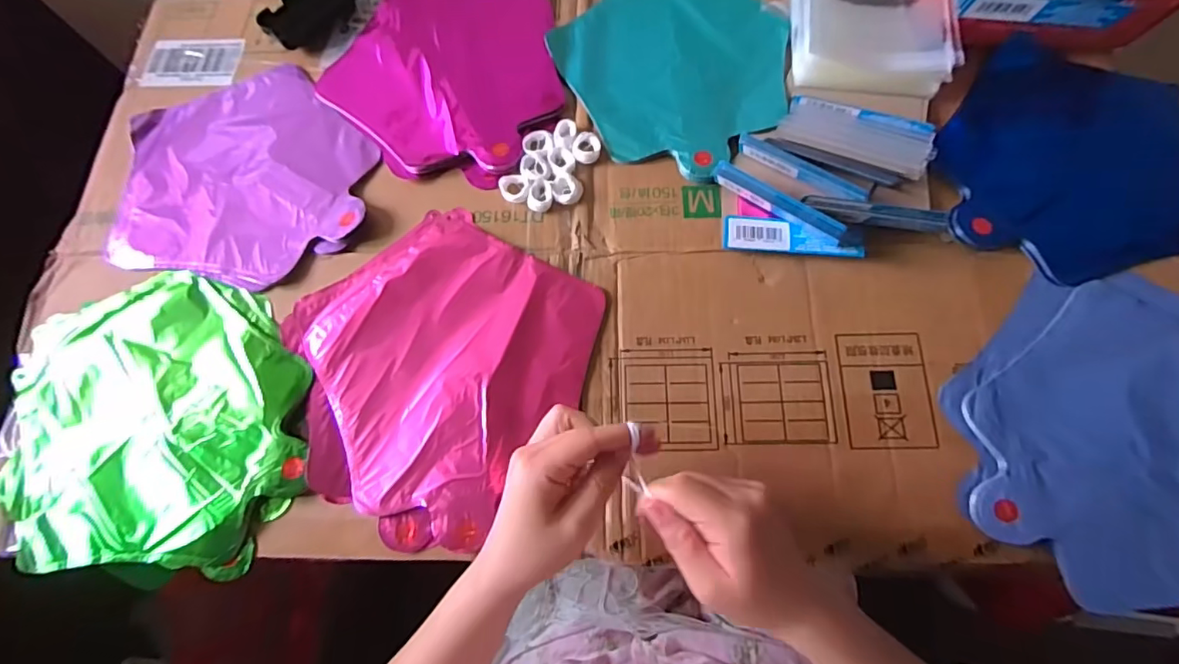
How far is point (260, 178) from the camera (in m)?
0.505
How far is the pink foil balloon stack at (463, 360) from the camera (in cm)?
44.6
